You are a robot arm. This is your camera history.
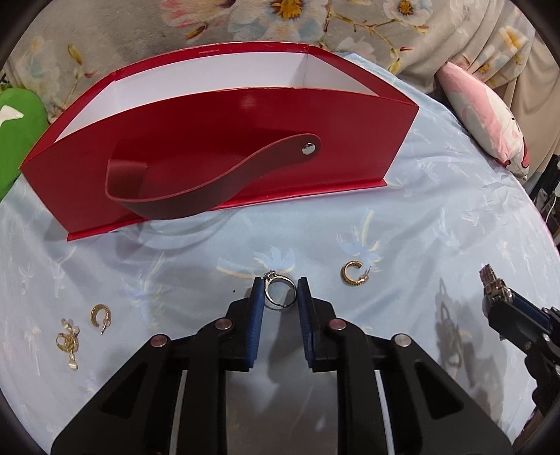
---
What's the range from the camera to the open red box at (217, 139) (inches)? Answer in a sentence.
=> The range from the camera to the open red box at (217, 139) is 4.7 inches.
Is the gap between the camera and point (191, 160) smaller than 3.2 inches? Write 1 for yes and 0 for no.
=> 0
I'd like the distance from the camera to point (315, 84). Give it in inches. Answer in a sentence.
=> Point (315, 84) is at a depth of 11.0 inches.
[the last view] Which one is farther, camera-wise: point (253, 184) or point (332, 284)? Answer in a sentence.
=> For point (253, 184) versus point (332, 284), the deeper object is point (253, 184).
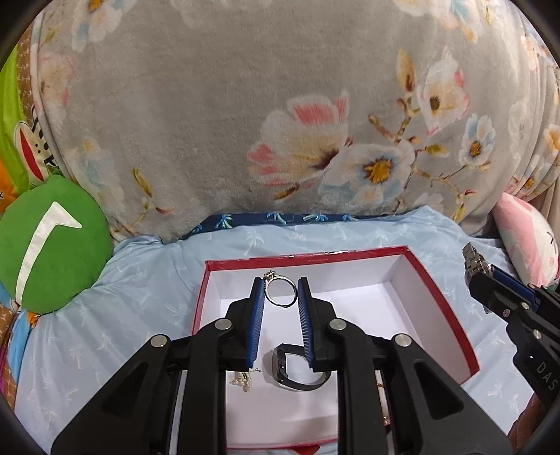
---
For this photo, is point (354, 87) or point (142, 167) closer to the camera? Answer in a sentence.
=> Looking at point (354, 87) and point (142, 167), what sits nearer the lens is point (354, 87).
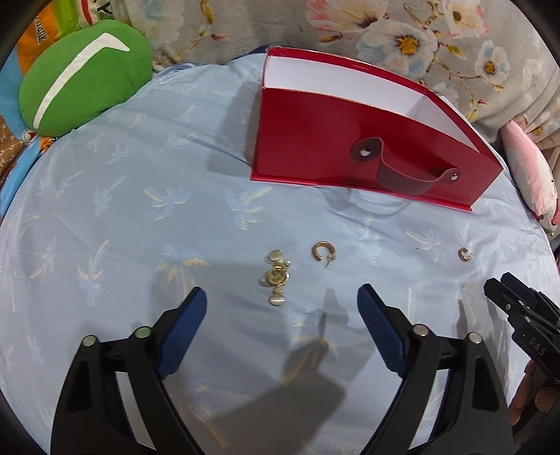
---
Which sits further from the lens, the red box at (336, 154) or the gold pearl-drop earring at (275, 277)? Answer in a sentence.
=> Of the gold pearl-drop earring at (275, 277) and the red box at (336, 154), the one farther from the camera is the red box.
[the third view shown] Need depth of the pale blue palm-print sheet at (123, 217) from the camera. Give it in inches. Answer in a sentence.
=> In camera coordinates, the pale blue palm-print sheet at (123, 217) has a depth of 6.4 inches.
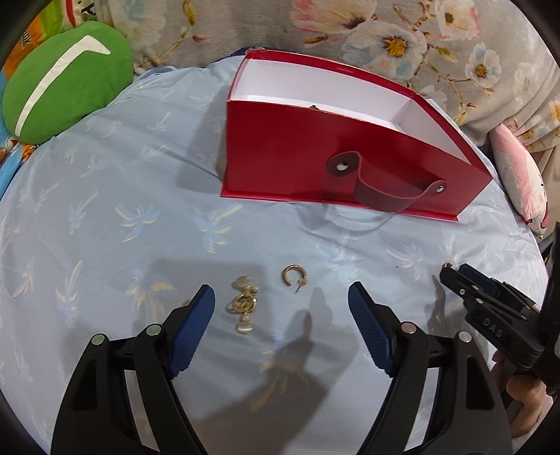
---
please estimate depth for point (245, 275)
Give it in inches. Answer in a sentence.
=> In camera coordinates, point (245, 275) has a depth of 5.9 inches.
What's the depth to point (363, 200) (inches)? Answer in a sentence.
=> Point (363, 200) has a depth from the camera of 6.5 inches.
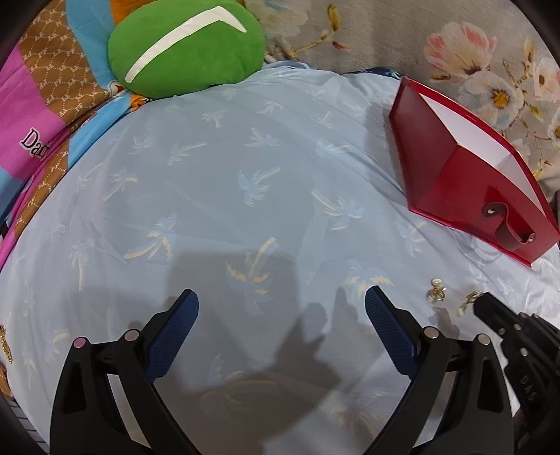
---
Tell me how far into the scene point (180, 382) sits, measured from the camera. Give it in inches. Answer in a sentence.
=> The depth of point (180, 382) is 4.0 inches.
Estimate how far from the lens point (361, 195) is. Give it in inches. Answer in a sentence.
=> The photo places point (361, 195) at a depth of 8.0 inches.
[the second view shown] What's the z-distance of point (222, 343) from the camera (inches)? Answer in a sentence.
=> Seen from the camera, point (222, 343) lies at a depth of 2.8 inches.
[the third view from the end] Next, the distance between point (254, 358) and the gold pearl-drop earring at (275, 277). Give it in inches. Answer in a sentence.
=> Point (254, 358) and the gold pearl-drop earring at (275, 277) sit about 2.3 inches from each other.
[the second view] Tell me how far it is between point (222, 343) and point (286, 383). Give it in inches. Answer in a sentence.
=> The straight-line distance between point (222, 343) and point (286, 383) is 7.9 inches.
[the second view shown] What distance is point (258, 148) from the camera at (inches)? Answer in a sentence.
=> Point (258, 148) appears at a camera distance of 13.7 inches.
